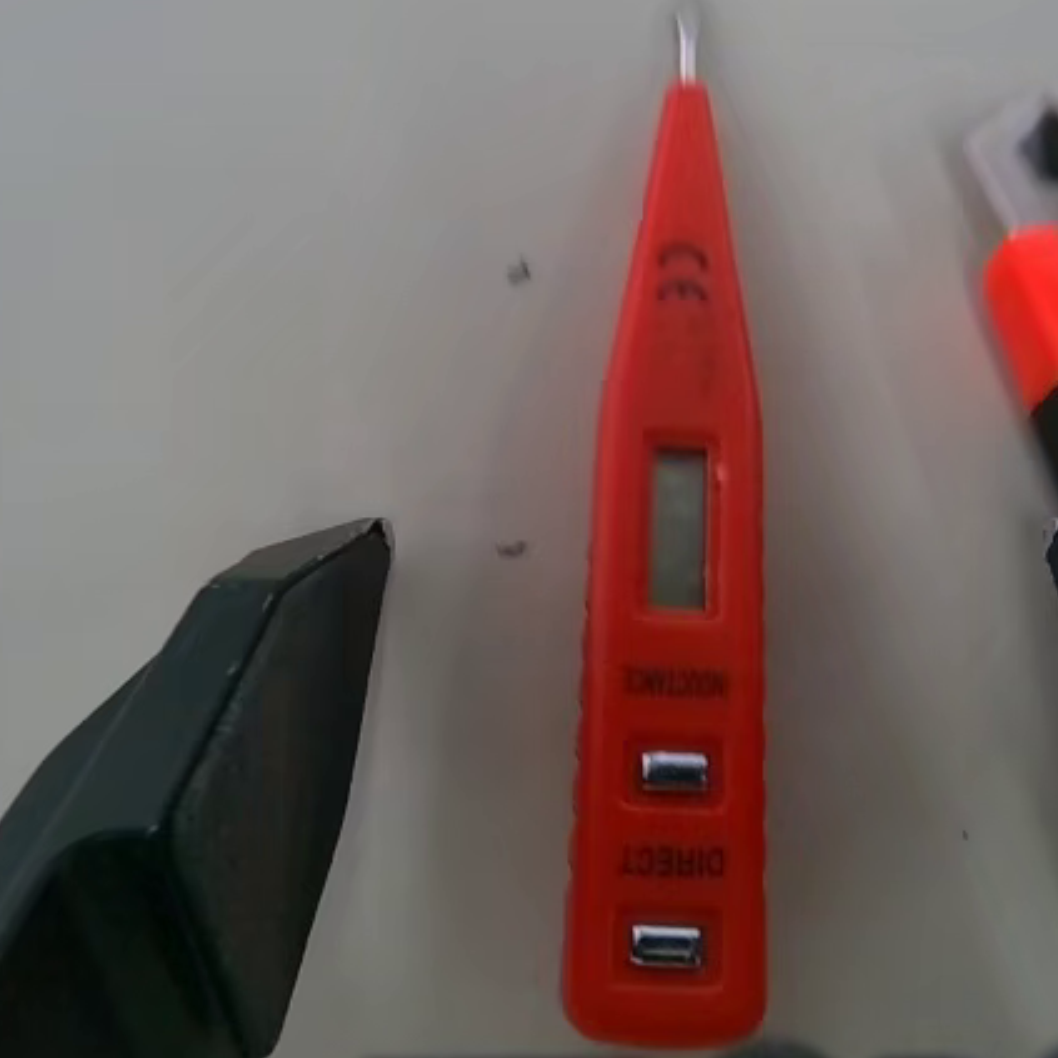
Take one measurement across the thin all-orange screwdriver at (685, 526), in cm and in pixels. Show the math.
True size ~ 1.6 cm
Endpoints: (591, 526), (761, 526)
Apparent size = 761 - 591 = 170 px
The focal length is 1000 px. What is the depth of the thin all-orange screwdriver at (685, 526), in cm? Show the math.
Depth = focal length * true size / apparent size = 1000 * 1.6 / 170 = 9.4 cm
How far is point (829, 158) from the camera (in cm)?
12.3
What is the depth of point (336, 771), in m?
0.083
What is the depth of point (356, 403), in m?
0.109
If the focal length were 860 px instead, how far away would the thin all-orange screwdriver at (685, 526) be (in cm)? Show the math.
Depth = focal length * true size / apparent size = 860 * 1.6 / 170 = 8.1 cm
